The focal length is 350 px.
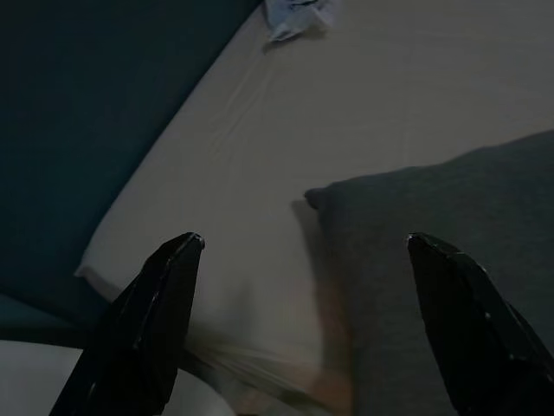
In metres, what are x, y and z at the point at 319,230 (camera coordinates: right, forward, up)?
(0.051, 0.454, -0.033)

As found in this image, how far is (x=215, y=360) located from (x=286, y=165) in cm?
28.7

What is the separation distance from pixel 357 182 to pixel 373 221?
0.190 ft

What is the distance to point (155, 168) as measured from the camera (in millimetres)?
588

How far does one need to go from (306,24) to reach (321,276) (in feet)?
1.868

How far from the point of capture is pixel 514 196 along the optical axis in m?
0.296

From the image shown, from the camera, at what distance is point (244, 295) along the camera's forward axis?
0.424 m

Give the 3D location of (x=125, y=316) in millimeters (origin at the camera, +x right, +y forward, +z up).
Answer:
(-31, 70, -22)

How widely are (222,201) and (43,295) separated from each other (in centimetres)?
28.9

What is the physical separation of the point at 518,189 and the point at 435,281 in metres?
0.262

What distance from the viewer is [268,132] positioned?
0.595 metres

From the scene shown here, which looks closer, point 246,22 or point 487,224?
point 487,224

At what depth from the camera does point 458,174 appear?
0.325 meters

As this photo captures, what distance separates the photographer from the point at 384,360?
272mm

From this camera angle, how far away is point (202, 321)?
1.384ft

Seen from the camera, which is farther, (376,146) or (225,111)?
(225,111)

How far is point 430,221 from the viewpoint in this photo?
304 millimetres

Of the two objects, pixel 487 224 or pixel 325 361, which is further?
pixel 325 361

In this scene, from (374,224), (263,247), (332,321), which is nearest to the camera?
(374,224)

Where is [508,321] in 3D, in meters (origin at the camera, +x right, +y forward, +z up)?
(0.046, 0.070, -0.023)

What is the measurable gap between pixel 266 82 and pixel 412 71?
10.60 inches

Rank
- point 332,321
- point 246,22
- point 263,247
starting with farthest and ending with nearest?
point 246,22 → point 263,247 → point 332,321

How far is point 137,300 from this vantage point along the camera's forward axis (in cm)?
7.4
